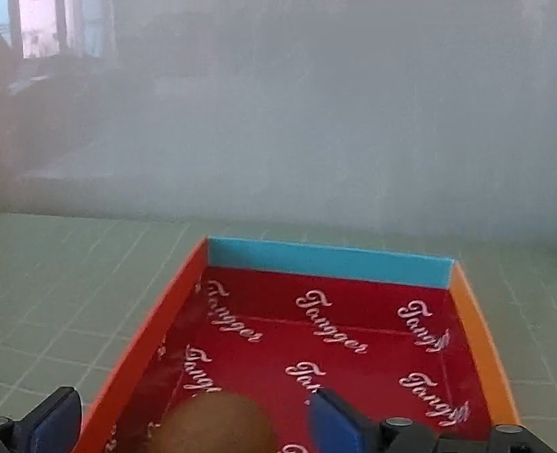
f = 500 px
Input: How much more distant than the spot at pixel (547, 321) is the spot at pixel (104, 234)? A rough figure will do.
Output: 0.11 m
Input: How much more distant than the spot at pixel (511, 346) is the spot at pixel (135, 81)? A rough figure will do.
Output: 0.17 m
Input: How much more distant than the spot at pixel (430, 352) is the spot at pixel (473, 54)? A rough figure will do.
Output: 0.13 m
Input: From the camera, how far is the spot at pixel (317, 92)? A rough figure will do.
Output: 0.47 m
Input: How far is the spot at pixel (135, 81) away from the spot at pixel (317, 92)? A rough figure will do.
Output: 0.18 m
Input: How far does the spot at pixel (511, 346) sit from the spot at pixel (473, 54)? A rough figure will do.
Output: 0.27 m
